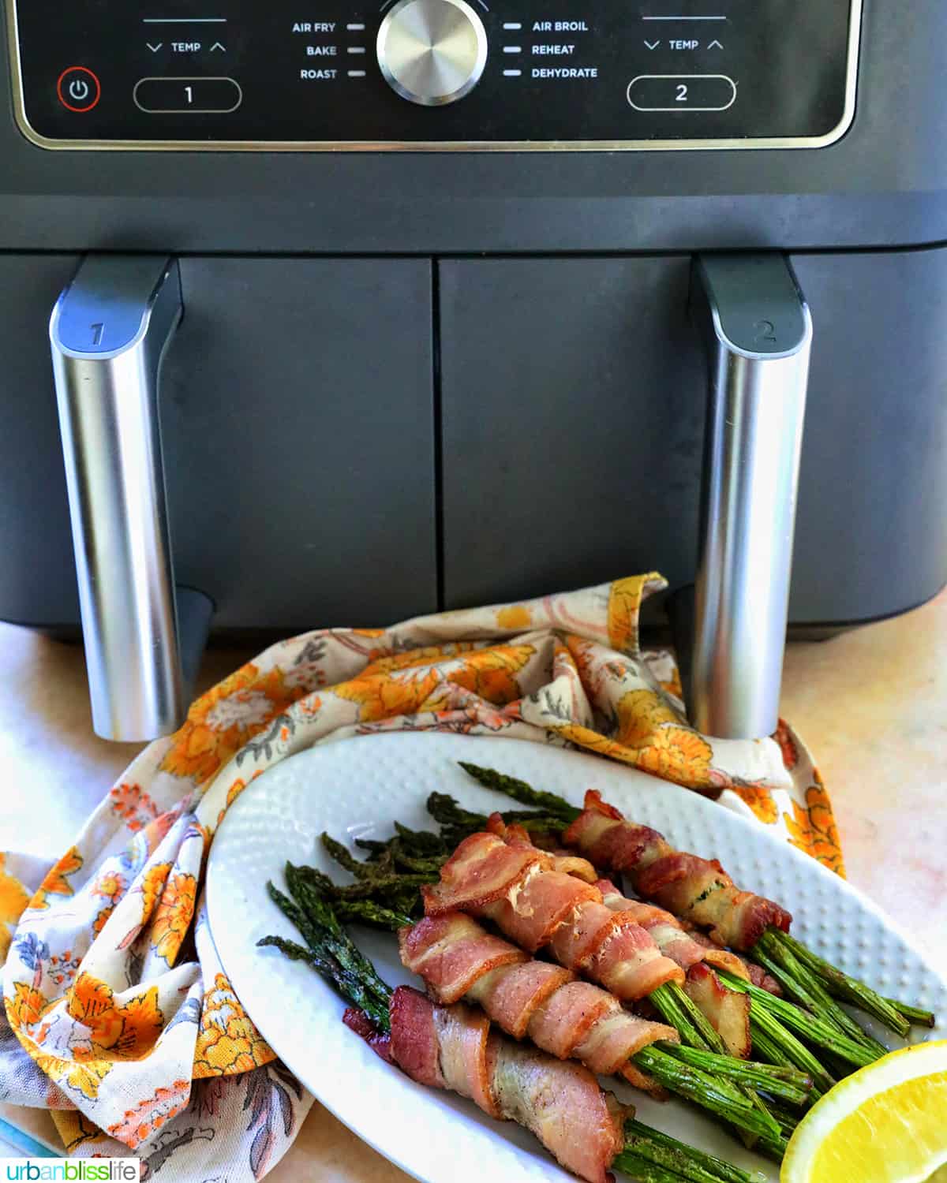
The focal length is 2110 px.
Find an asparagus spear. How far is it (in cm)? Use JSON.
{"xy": [802, 953], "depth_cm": 67.7}
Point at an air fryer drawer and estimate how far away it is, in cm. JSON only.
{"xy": [568, 423], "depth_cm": 76.3}
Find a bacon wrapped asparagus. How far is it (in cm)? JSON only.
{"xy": [698, 892], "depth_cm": 68.9}
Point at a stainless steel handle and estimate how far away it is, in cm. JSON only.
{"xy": [748, 485], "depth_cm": 70.0}
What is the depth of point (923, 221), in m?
0.719
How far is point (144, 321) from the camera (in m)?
0.689
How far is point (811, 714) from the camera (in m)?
0.816
